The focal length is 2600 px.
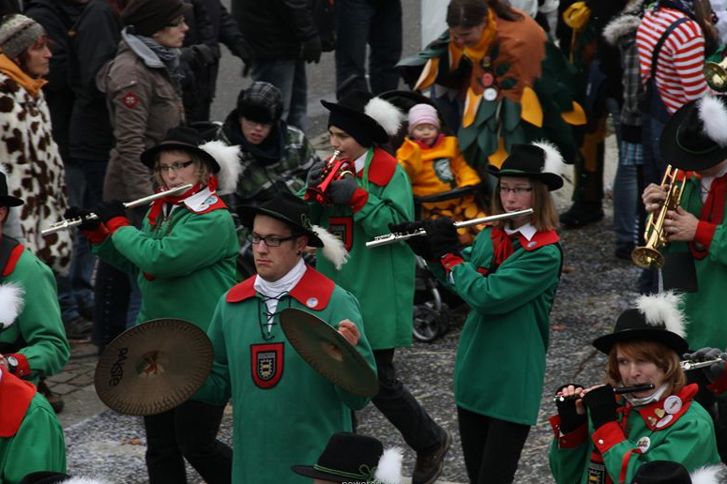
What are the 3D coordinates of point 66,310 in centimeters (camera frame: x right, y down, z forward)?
(-213, 49, 1862)

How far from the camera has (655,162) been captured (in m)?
18.8

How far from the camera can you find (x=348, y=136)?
14.4 metres

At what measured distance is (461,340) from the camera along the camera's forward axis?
41.8 ft

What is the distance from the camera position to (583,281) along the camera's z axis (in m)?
20.3

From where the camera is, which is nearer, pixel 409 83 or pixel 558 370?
pixel 558 370

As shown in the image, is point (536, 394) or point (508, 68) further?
point (508, 68)

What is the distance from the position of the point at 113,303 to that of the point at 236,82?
1440cm

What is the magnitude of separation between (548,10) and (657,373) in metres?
14.4

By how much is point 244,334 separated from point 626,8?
877cm

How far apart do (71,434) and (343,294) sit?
17.1ft

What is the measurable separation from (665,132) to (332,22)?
10.2m

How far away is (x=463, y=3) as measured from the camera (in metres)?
18.3

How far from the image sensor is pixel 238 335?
36.4 ft

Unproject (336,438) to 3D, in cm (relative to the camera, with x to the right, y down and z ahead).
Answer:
(-10, 73, 962)

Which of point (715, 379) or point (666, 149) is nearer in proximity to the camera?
point (715, 379)

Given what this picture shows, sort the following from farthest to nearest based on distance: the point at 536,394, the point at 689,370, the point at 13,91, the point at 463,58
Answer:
the point at 463,58
the point at 13,91
the point at 536,394
the point at 689,370

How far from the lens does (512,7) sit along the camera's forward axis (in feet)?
67.1

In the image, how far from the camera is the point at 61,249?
16794 millimetres

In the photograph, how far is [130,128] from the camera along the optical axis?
16686mm

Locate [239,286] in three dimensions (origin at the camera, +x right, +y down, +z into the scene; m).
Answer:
(-0.54, 0.19, 11.37)

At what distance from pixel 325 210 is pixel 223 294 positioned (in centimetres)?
219

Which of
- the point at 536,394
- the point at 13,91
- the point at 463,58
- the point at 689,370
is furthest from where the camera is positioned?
the point at 463,58
